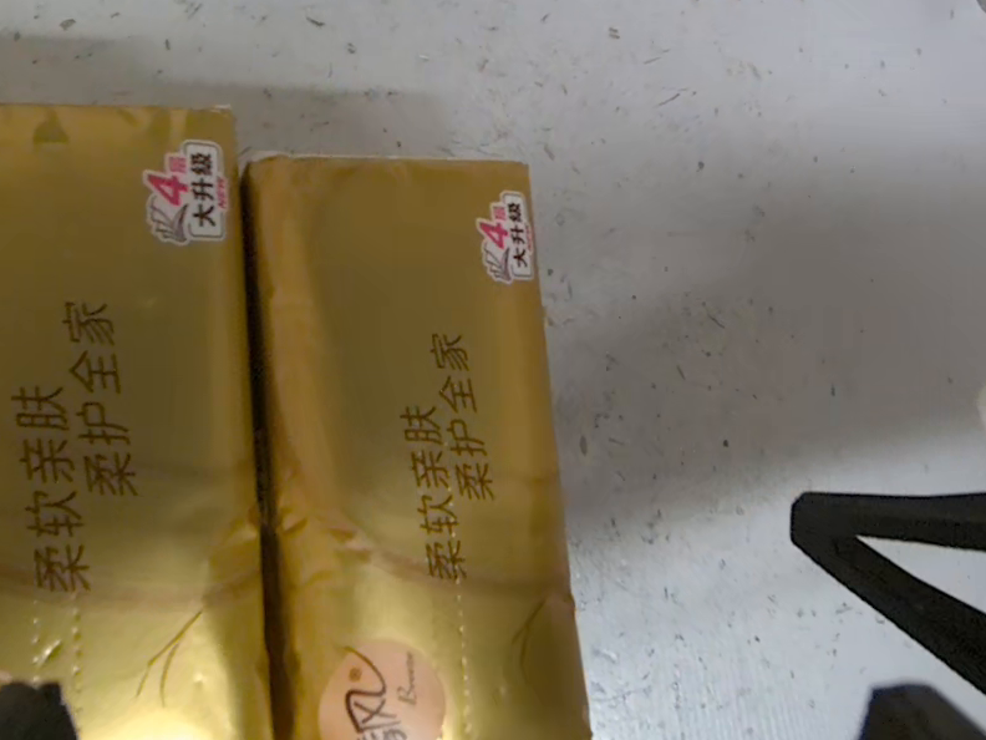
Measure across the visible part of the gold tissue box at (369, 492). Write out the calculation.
Real size ≈ 7.7 cm
Edges: (267, 497), (558, 483)
Size in pixels = √((558 - 267)² + (497 - 483)²) = 291 px
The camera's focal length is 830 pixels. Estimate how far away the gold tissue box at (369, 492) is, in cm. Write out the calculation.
Depth = focal length × real size / size in pixels = 830 × 7.7 / 291 = 22.0 cm
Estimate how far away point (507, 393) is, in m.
0.22
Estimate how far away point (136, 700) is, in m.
0.17
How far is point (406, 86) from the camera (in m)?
0.32
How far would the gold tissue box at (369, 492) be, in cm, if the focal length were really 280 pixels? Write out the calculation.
Depth = focal length × real size / size in pixels = 280 × 7.7 / 291 = 7.4 cm
